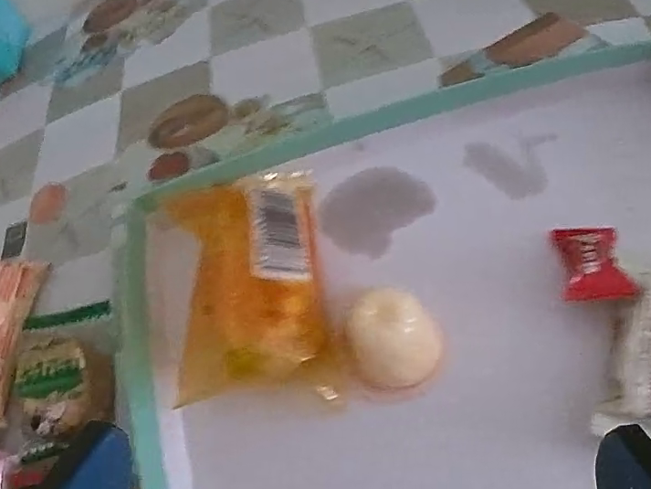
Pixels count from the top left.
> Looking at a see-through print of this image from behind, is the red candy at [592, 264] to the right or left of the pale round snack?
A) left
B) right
A
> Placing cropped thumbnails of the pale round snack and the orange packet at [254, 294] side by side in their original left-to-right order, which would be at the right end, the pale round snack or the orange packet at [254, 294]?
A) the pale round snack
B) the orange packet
A
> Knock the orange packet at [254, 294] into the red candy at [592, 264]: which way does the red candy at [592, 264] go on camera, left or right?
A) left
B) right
B
